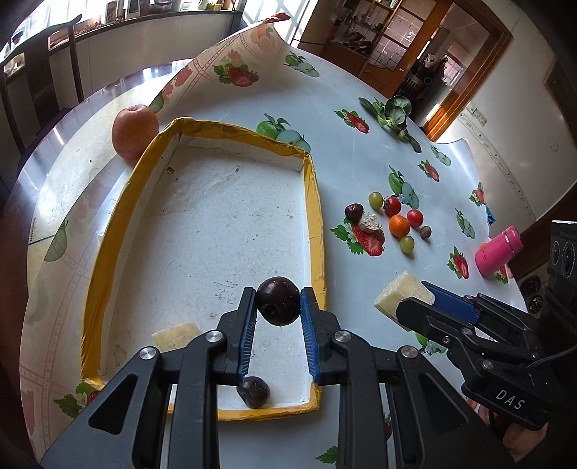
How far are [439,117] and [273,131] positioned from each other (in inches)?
88.37

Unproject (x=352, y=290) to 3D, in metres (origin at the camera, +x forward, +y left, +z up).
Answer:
(0.242, -0.086, -0.062)

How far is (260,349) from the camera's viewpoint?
7.05 inches

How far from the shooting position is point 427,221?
368mm

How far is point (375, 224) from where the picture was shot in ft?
0.953

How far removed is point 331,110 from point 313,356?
1.446ft

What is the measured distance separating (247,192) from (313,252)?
0.108 meters

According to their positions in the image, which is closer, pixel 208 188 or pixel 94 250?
pixel 94 250

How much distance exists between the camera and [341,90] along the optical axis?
431mm

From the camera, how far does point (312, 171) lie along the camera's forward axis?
10.34 inches

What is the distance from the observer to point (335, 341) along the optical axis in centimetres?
7.7

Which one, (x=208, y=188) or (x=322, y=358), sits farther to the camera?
(x=208, y=188)

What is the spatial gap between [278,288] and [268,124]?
0.983ft

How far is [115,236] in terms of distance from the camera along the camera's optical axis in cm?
15.4

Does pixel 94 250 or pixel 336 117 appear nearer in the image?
pixel 94 250

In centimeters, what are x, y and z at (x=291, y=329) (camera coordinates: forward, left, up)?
(19.7, -1.3, -8.7)

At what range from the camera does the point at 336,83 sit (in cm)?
43.5

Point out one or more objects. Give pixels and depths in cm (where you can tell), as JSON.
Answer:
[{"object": "yellow-rimmed tray", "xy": [317, 231], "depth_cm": 22.2}, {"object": "pale cut chunk", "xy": [176, 336], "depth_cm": 13.6}, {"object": "peach-coloured apple", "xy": [135, 132], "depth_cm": 20.7}, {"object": "dark plum", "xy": [278, 301], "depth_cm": 11.4}, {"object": "pink bottle", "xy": [498, 249]}]
